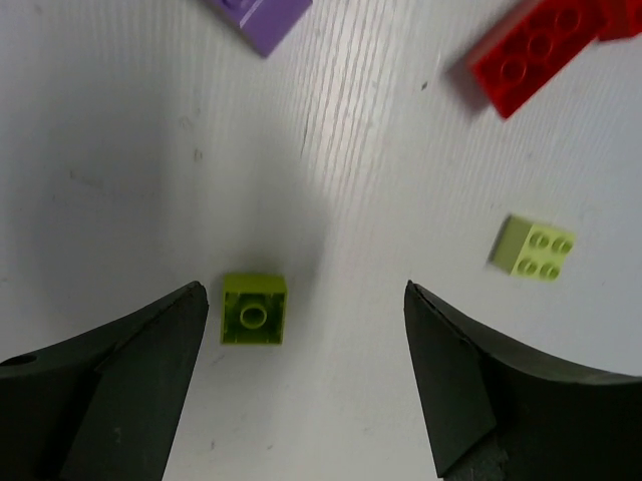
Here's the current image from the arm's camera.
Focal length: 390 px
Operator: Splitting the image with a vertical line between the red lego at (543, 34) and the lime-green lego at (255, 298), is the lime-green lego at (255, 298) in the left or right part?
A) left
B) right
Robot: A)
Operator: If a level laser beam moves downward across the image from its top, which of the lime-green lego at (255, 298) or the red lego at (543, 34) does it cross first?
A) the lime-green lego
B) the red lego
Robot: B)
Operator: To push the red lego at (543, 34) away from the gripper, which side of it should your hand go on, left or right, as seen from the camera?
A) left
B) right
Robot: A)
